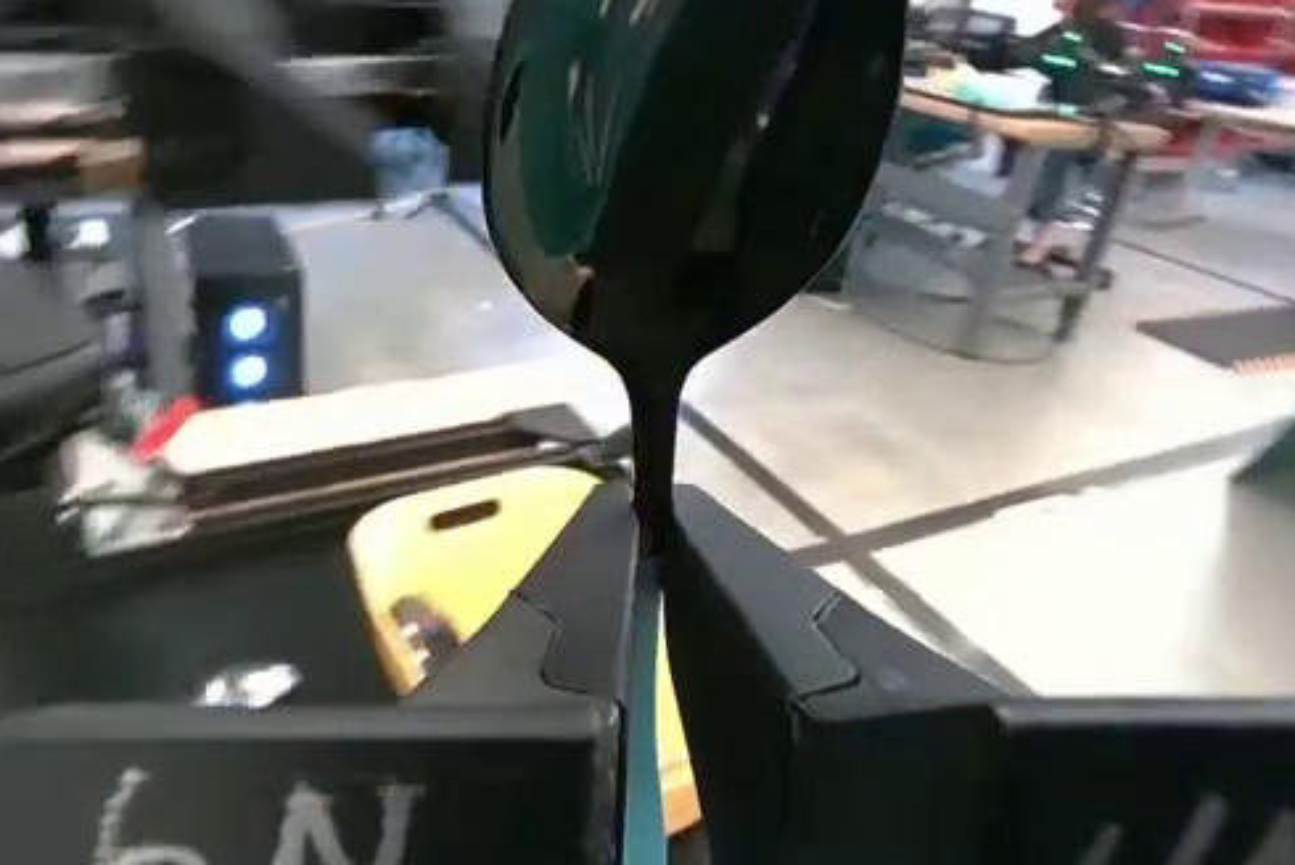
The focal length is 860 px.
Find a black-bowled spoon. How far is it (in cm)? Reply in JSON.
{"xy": [696, 109], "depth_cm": 9.0}
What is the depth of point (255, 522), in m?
0.54
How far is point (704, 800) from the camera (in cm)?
8.3
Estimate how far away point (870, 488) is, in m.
2.26
